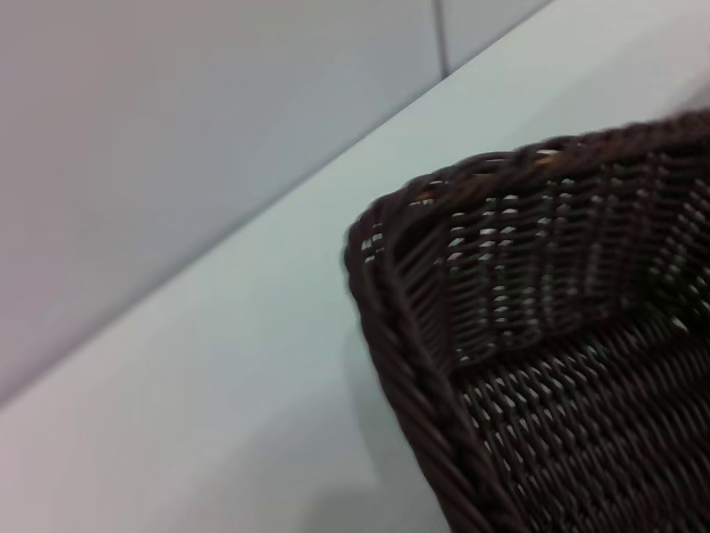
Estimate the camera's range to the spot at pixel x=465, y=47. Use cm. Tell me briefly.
Roughly 51.5 centimeters.

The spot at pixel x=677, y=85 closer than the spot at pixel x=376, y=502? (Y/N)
N

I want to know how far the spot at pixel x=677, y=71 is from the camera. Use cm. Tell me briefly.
Looks like 45.1 centimeters.

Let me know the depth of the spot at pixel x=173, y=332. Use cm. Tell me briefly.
About 42.4 centimeters from the camera.

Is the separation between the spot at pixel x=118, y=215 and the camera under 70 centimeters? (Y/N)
Y

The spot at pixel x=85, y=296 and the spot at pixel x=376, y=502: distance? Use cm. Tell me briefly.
It comes to 22.0 centimeters.

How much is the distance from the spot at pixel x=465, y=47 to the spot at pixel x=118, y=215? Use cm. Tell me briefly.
They're about 27.7 centimeters apart.

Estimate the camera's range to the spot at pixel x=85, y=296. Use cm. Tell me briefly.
Roughly 42.7 centimeters.

